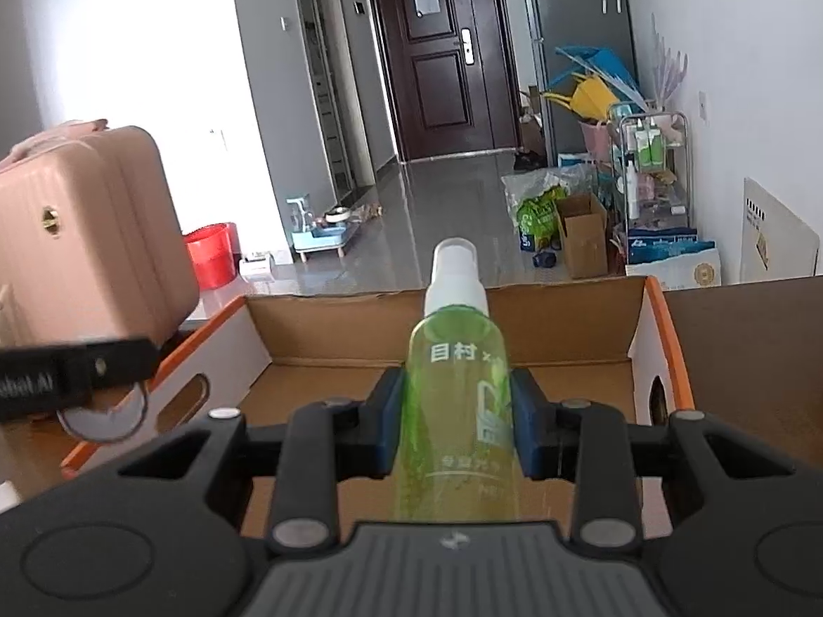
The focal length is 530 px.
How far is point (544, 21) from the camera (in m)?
2.60
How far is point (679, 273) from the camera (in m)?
1.49
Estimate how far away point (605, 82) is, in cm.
229.4
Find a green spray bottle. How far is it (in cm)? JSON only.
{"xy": [456, 461], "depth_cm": 10.7}
